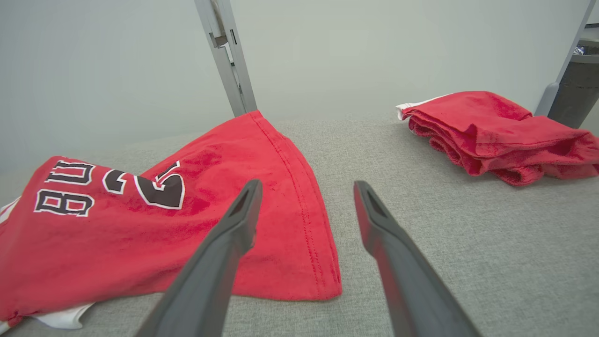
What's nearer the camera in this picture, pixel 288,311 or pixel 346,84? pixel 288,311
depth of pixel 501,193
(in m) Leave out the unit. 0.215
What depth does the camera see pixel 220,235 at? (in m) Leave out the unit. 0.076
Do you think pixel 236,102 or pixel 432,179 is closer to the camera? pixel 432,179
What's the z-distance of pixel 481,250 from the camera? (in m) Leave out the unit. 0.176
